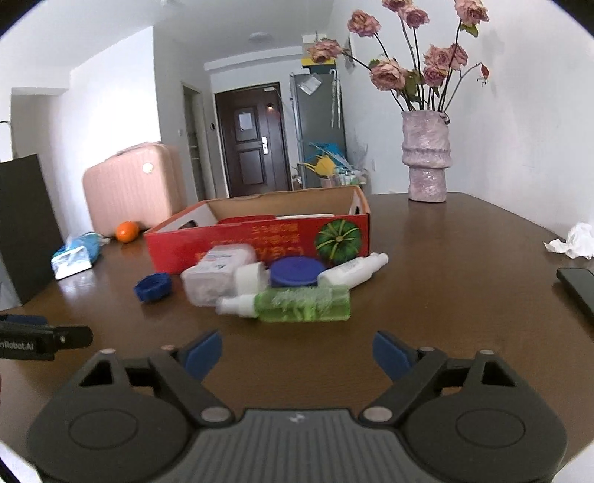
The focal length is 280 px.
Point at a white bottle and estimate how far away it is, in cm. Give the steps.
Pixel: (351, 274)
Edge pixels: (349, 261), (358, 284)
Size in pixels = √((358 - 349)² + (284 - 261)²) = 25 px
True size ≈ 2.7 cm
Depth = focal length · true size / size in pixels = 280 · 2.7 / 25 = 30.2 cm
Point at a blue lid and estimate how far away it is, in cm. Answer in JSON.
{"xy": [153, 287], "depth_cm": 32.4}
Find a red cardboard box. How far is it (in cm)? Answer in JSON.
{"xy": [337, 239], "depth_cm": 33.5}
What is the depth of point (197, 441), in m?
0.045
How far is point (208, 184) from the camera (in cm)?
397.2
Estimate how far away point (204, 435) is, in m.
0.047
